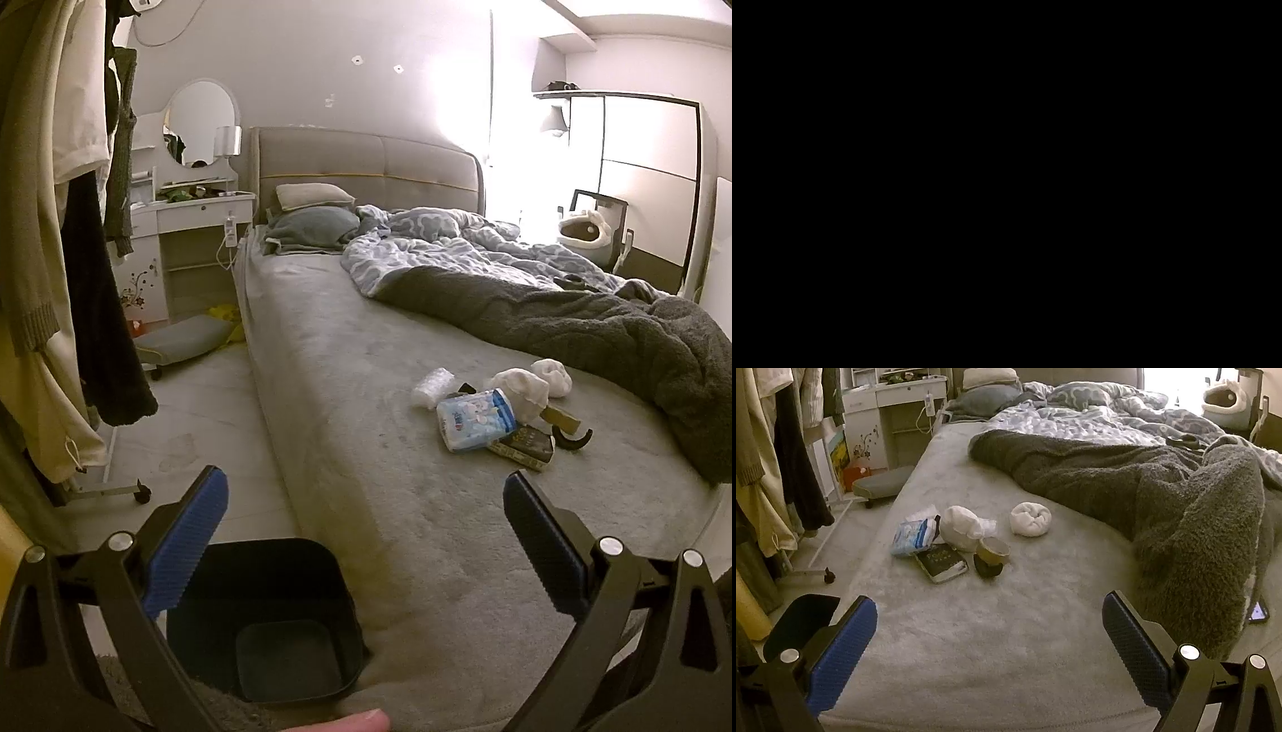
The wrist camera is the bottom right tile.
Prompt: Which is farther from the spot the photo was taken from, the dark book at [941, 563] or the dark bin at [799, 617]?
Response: Looks like the dark bin.

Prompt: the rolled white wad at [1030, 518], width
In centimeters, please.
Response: I'd put it at 6.9 cm.

